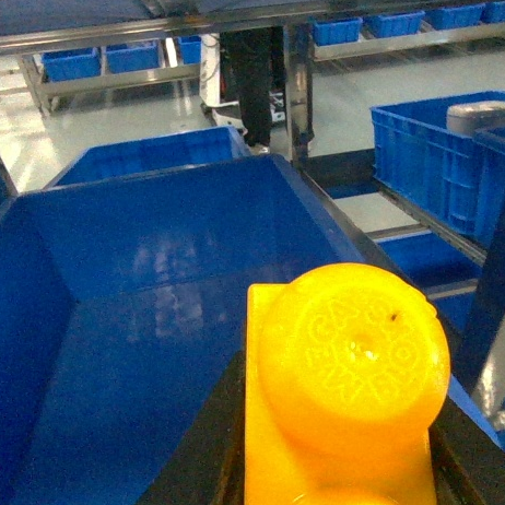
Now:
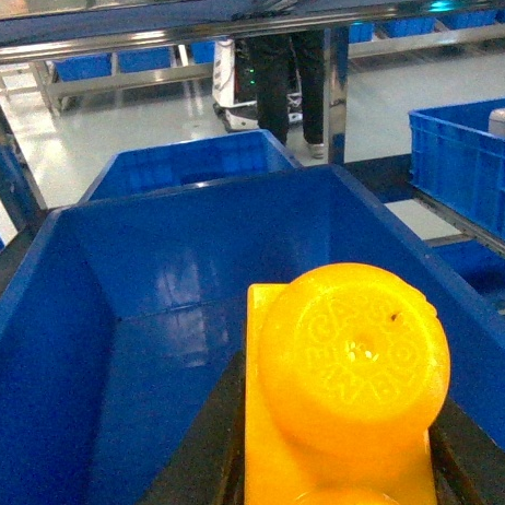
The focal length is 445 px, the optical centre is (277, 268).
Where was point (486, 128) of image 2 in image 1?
[444, 123]
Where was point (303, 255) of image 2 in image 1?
[251, 240]
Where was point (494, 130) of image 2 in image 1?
[449, 125]
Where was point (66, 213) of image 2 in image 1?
[22, 199]
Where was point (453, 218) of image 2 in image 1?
[410, 209]
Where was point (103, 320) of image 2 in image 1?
[60, 301]
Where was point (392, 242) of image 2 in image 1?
[309, 220]
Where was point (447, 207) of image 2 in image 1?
[405, 198]
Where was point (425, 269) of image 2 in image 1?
[328, 242]
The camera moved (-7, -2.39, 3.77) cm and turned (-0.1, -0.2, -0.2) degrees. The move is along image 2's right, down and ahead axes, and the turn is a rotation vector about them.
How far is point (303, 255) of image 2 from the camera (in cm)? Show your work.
In image 1: (251, 240)
Lens distortion: small
With the camera's turn undone = (251, 240) rotated by (0.1, 0.2, 0.2) degrees = (253, 239)
Disparity in x = 253 - 303 = -50 px
Pixels from centre = 253 - 277 = -24 px
Depth = (focal length × move right - pixels from centre × move ahead) / disparity = (445 × (-7) - (-24) × 3.77) / (-50) = (-3115 - (-90.48)) / (-50) = -3024.52 / (-50) = 60.5 cm
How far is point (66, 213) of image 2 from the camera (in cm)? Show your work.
In image 1: (22, 199)
Lens distortion: small
With the camera's turn undone = (22, 199) rotated by (0.1, 0.2, 0.2) degrees = (24, 197)
Disparity in x = 24 - 66 = -42 px
Pixels from centre = 24 - 277 = -253 px
Depth = (focal length × move right - pixels from centre × move ahead) / disparity = (445 × (-7) - (-253) × 3.77) / (-42) = (-3115 - (-953.81)) / (-42) = -2161.19 / (-42) = 51.5 cm
